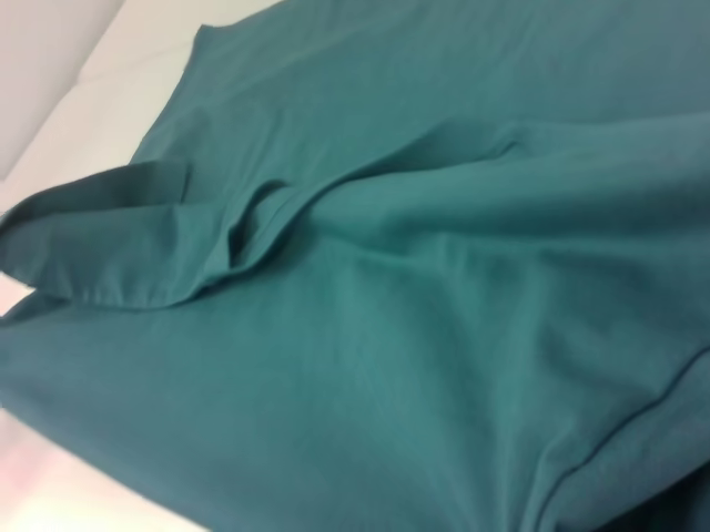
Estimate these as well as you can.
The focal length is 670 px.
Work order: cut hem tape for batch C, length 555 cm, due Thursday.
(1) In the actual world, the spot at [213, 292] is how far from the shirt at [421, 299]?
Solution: About 0.156 m
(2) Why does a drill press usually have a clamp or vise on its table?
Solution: It holds the workpiece still so that it doesn't spin or shift while being drilled.
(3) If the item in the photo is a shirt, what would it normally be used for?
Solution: Wearing on the upper body
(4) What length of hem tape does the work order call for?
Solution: 555 cm
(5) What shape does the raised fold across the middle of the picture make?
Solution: It makes a wavy, curving line.
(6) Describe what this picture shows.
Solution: A teal piece of fabric, possibly a garment, lies loosely folded and wrinkled on a pale surface.
